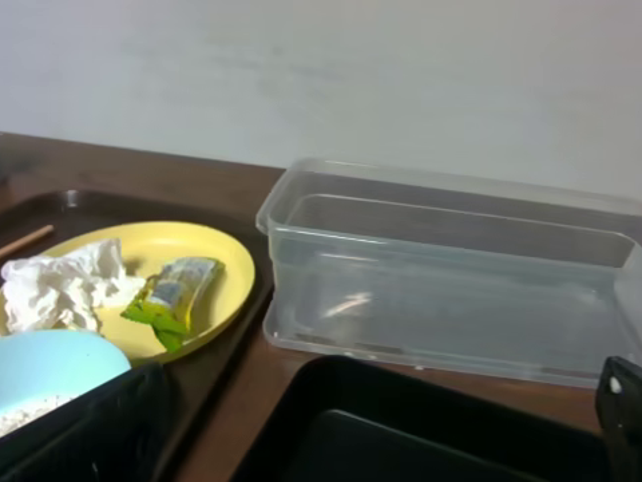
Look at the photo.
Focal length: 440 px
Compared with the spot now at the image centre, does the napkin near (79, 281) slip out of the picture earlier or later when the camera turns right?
earlier
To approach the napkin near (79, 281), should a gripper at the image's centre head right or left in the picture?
left
